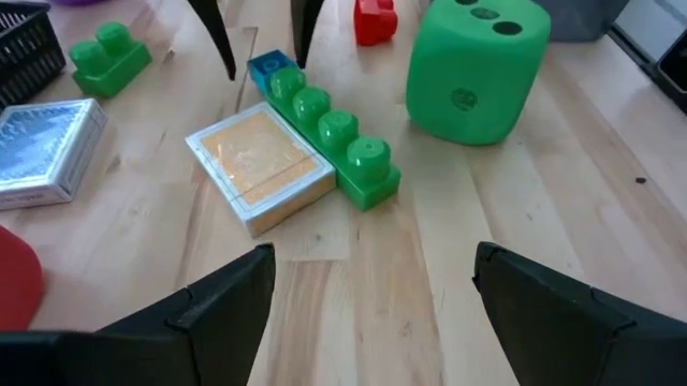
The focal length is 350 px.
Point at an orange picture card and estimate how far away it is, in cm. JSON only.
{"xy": [271, 173], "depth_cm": 22.1}
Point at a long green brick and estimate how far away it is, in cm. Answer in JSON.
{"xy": [359, 153], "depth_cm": 20.5}
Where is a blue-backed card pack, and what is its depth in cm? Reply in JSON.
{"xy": [50, 132], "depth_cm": 25.0}
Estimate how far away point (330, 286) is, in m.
0.196
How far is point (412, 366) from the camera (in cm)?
17.2
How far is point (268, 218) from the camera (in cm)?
21.0
